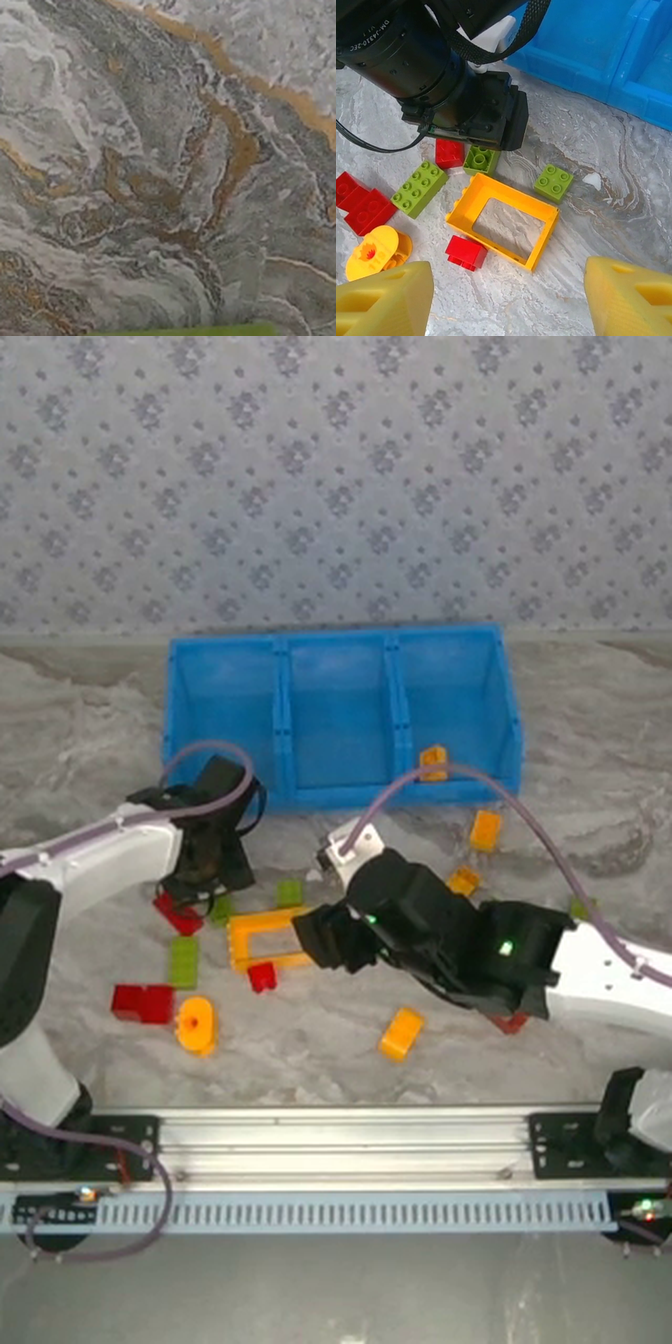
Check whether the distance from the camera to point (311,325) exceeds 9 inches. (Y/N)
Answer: N.
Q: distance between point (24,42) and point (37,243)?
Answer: approx 1.3 inches
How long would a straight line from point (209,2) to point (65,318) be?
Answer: 2.2 inches
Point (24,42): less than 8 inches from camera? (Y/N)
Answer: Y.
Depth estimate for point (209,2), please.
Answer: 4.2 inches or so.
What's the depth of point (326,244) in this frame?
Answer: It's roughly 4.3 inches from the lens.
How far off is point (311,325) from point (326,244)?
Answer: ~0.6 inches
